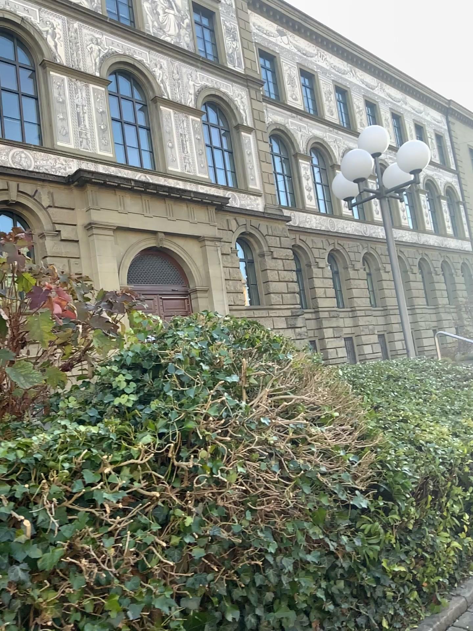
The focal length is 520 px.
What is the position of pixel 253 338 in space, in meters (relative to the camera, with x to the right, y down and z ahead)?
(0.12, 0.18, 3.32)

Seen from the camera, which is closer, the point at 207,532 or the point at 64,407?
the point at 207,532

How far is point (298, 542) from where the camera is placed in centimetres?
252

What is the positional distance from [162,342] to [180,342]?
0.12m

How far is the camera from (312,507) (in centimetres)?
274

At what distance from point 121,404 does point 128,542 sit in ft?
2.36

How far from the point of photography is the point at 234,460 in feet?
8.06

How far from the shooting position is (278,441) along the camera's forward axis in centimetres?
271

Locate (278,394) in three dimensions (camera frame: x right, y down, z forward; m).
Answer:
(0.25, 0.49, 3.00)

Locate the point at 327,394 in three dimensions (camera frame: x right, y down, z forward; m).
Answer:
(0.57, 0.53, 3.24)

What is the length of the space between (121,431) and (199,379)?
0.48 m

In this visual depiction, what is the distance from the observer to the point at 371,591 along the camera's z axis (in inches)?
114

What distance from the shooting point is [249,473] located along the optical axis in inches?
97.5

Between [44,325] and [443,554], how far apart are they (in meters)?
2.77

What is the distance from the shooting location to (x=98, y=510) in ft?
6.48

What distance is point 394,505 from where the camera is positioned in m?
3.26

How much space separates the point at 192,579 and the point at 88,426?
0.76 metres

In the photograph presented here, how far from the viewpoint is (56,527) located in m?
1.88

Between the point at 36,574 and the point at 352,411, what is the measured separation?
209 centimetres
